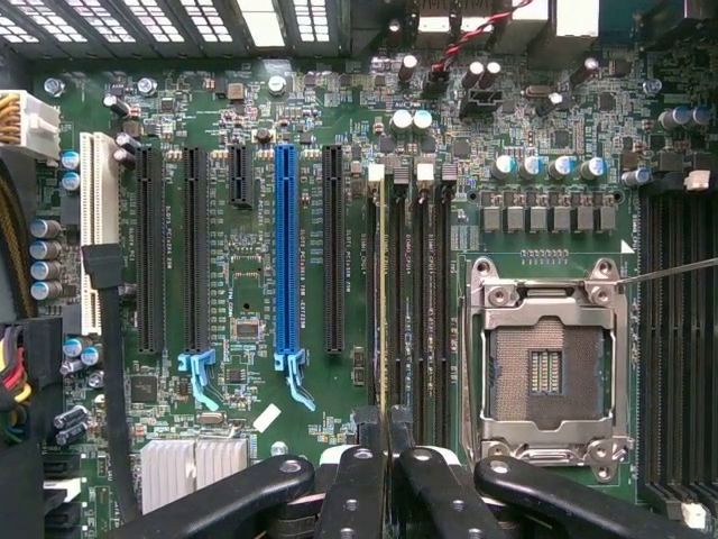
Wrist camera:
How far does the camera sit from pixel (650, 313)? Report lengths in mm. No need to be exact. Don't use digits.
one hundred ninety-nine millimetres
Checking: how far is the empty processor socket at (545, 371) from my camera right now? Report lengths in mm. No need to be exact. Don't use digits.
one hundred ninety-eight millimetres
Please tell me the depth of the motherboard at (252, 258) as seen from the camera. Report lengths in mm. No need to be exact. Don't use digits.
one hundred ninety-nine millimetres
